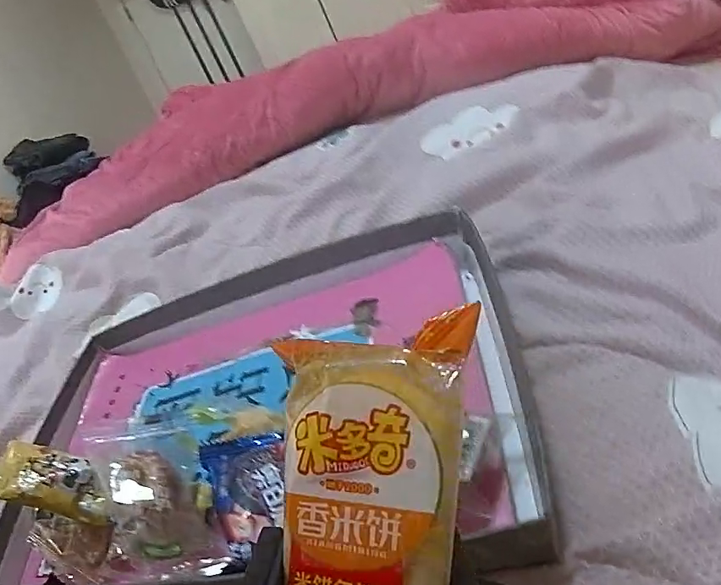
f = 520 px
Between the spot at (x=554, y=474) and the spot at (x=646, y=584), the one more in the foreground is the spot at (x=646, y=584).
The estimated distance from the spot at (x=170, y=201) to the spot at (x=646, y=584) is 752 millimetres.
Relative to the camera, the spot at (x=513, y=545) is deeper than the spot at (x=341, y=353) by 43 millimetres.
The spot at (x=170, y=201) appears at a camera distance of 738 millimetres.
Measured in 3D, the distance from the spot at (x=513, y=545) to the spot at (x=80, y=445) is 301 millimetres.
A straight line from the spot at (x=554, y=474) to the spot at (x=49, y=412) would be 329 millimetres long.
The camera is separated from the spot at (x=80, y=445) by 317 millimetres.
